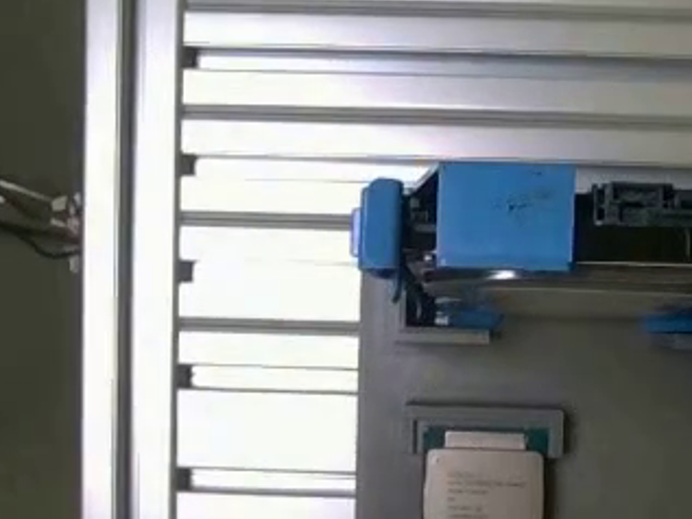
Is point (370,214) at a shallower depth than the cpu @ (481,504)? yes
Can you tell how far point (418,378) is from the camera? 31.7 centimeters
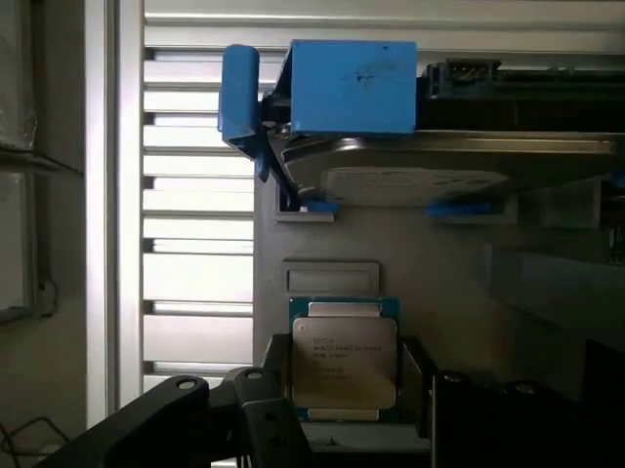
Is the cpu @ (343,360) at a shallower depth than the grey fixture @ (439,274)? yes
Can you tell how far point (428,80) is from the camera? 8.5 centimeters
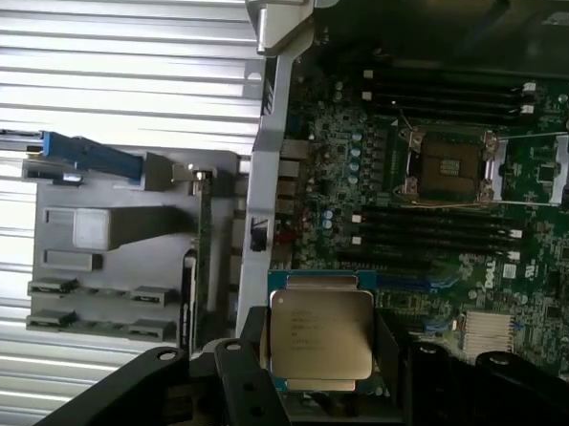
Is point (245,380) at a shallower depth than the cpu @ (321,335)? yes
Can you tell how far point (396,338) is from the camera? 11.4 centimeters
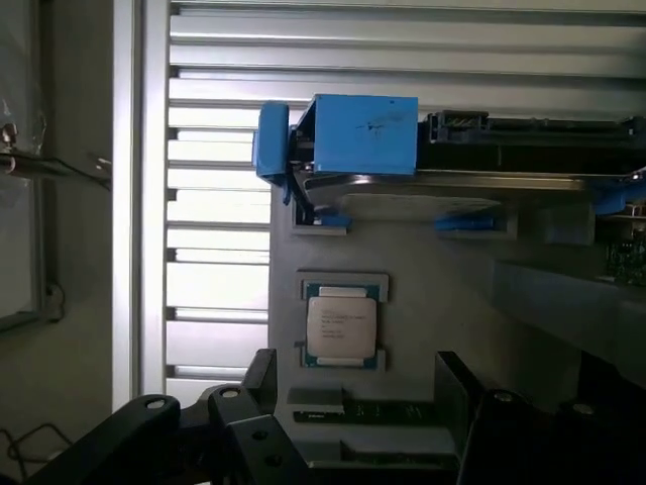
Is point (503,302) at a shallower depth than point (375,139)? no
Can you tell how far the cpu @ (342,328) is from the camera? 24.6 centimeters
